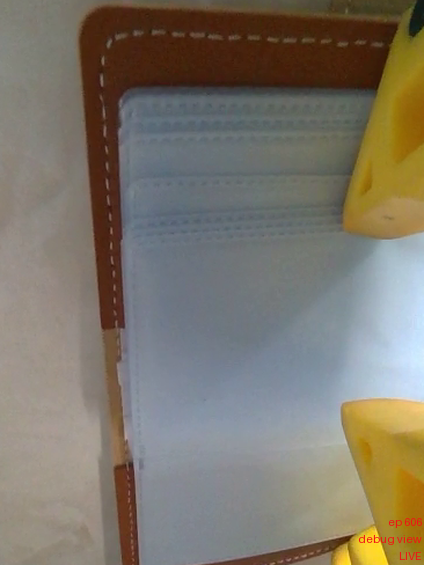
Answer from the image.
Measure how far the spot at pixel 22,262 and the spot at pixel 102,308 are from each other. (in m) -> 0.018m
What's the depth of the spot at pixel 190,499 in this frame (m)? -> 0.123m
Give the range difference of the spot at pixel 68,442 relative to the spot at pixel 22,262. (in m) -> 0.025m
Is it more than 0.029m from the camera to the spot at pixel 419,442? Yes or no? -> Yes
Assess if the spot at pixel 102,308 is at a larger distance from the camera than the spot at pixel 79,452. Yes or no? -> No
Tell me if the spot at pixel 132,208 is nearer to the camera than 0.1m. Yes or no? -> Yes
